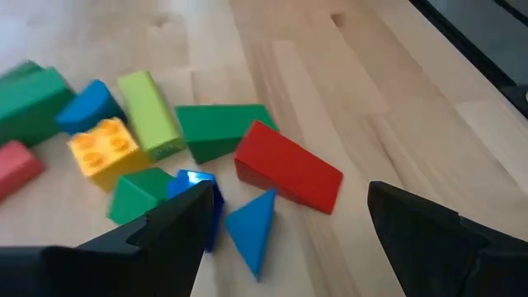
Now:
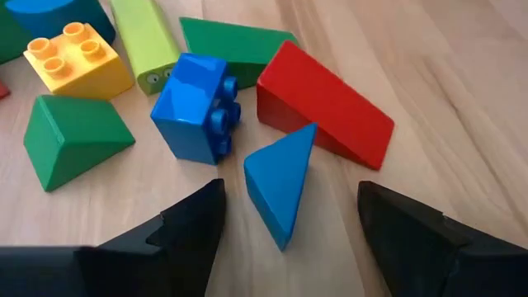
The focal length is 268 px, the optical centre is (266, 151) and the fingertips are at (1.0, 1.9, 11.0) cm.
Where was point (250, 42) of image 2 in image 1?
[230, 119]
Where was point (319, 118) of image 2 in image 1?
[283, 179]
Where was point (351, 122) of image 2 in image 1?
[307, 178]
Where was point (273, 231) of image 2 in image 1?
[249, 267]
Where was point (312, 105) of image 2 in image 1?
[276, 169]
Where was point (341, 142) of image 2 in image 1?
[300, 195]
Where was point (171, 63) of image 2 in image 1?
[170, 140]
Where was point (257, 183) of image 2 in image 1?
[234, 235]
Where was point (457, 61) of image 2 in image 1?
[394, 119]
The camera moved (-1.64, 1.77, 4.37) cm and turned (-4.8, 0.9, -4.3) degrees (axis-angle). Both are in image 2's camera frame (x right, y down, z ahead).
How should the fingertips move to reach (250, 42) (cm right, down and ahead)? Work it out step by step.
In image 1: (230, 119)
Lens distortion: small
Without the rotation = (230, 119) rotated by (4.8, -0.9, 4.3) degrees = (229, 93)
Shift in y = 93 - 42 = 51 px
Pixels from centre = 93 - 151 = -58 px
Depth = (focal length * move down - pixels from centre * move ahead) / shift = (268 * 1.77 - (-58) * 4.37) / 51 = (474.36 - (-253.46)) / 51 = 727.82 / 51 = 14.3 cm
Right of the camera = (x - centre x) * depth / focal length = (250 - 266) * 14.3 / 268 = -0.9 cm
Down from the camera = (y - centre y) * depth / focal length = (42 - 151) * 14.3 / 268 = -5.8 cm
From the fingertips = (right, down, depth) - fingertips = (-0.9, -5.8, 14.3) - (1.0, 1.9, 11.0) = (-1.9, -7.7, 3.3) cm
Between the fingers? no
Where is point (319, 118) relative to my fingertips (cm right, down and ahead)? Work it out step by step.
In image 1: (283, 179)
Lens distortion: small
Without the rotation = (283, 179) rotated by (4.8, -0.9, 4.3) degrees = (277, 157)
Shift in x = 277 - 319 = -42 px
Pixels from centre = 277 - 266 = 11 px
Depth = (focal length * move right - pixels from centre * move ahead) / shift = (268 * (-1.64) - 11 * 4.37) / (-42) = (-439.52 - 48.07) / (-42) = -487.59 / (-42) = 11.6 cm
Right of the camera = (x - centre x) * depth / focal length = (319 - 266) * 11.6 / 268 = 2.3 cm
Down from the camera = (y - centre y) * depth / focal length = (118 - 151) * 11.6 / 268 = -1.4 cm
From the fingertips = (right, down, depth) - fingertips = (2.3, -1.4, 11.6) - (1.0, 1.9, 11.0) = (1.3, -3.3, 0.6) cm
Between the fingers? no
